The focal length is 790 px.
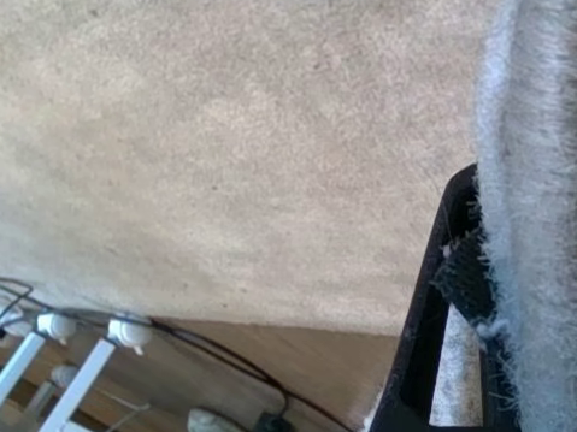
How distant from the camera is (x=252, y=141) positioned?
20.82 inches

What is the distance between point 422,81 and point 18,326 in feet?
3.942

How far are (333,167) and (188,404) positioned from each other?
117.3 cm

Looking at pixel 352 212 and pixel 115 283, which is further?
pixel 115 283

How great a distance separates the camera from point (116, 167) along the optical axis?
0.685 m

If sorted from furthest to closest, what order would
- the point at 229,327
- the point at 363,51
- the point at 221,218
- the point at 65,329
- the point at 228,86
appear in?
the point at 65,329 → the point at 229,327 → the point at 221,218 → the point at 228,86 → the point at 363,51

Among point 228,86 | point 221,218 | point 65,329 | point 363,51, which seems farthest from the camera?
point 65,329

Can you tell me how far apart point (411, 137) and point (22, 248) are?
29.47 inches

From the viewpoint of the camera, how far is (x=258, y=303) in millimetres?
819

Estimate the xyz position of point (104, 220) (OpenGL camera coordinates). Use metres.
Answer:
(-0.174, -0.005, -0.820)

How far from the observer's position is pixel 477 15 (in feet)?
1.085

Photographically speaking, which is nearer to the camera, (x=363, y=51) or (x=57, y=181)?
(x=363, y=51)

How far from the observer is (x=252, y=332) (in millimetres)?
965

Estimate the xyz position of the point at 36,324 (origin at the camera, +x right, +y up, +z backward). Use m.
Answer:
(-0.381, -0.170, -1.331)

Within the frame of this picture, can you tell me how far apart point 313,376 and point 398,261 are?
45.2 cm

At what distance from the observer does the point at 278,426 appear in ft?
4.272

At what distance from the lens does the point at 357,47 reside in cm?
39.2

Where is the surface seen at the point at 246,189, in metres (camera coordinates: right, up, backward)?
(-0.029, 0.019, -0.597)

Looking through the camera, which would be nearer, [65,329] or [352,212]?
[352,212]

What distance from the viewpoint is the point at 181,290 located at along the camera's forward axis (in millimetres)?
909

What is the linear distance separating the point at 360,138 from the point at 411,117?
48mm

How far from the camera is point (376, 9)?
0.360 meters

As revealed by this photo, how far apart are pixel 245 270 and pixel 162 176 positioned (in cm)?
13.8
